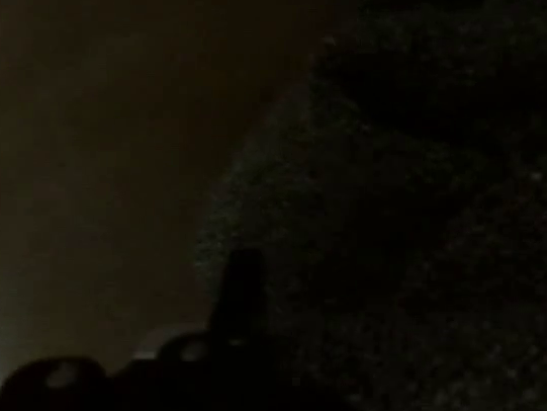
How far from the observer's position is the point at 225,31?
235 mm

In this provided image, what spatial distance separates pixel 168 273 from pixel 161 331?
0.023m

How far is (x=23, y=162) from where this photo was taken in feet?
0.840

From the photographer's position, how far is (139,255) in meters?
0.266

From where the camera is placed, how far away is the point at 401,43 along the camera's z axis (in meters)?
0.162

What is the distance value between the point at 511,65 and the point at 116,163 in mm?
141

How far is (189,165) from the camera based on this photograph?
0.252 metres

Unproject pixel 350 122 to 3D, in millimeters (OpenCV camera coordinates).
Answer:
(17, -19, 165)

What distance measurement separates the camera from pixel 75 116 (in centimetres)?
24.9

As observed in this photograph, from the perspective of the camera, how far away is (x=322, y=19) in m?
0.231

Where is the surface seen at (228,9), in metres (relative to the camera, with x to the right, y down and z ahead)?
(-0.014, -0.062, 0.233)

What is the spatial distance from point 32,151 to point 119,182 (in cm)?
3.0

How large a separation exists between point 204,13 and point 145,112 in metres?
0.038

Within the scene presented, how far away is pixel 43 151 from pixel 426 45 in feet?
0.475

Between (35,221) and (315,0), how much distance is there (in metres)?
0.122

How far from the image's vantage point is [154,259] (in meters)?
0.266

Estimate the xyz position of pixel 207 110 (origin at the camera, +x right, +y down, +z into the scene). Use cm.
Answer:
(-2.1, -3.1, 24.5)

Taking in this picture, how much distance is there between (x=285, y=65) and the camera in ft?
0.779
